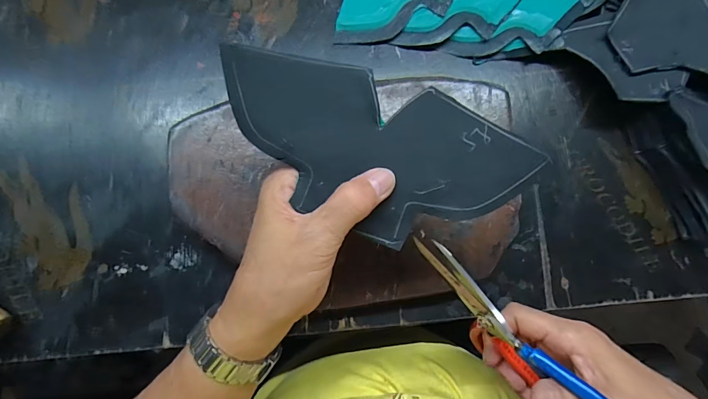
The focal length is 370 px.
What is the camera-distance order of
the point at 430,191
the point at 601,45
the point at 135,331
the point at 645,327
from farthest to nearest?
the point at 645,327, the point at 601,45, the point at 135,331, the point at 430,191

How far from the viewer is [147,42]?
0.310m

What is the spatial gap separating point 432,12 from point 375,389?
319mm

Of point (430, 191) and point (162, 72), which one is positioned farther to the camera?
point (162, 72)

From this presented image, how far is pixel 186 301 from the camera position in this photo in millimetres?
286

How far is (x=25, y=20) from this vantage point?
301mm

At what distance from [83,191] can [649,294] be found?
18.60 inches

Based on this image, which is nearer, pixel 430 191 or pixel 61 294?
pixel 430 191

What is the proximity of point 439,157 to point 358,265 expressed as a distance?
11.1 centimetres

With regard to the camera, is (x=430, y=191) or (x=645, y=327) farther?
(x=645, y=327)

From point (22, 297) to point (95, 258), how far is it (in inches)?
2.27

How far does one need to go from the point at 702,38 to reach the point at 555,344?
28.2 centimetres

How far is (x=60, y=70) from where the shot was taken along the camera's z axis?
303 mm

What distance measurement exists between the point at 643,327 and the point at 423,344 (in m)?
1.119

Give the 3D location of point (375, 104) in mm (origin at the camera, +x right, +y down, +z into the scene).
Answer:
(12, -54, 214)

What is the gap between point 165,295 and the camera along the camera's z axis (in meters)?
0.287

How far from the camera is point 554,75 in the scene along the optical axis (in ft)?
1.121

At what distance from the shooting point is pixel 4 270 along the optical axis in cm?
28.0

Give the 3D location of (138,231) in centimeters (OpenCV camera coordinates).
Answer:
(-16.8, 2.5, 29.0)

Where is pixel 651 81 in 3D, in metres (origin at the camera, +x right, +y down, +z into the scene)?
(0.247, -0.098, 0.309)

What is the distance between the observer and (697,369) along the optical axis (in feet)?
3.517

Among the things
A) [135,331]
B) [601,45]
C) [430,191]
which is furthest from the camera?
[601,45]

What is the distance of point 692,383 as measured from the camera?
3.426 feet
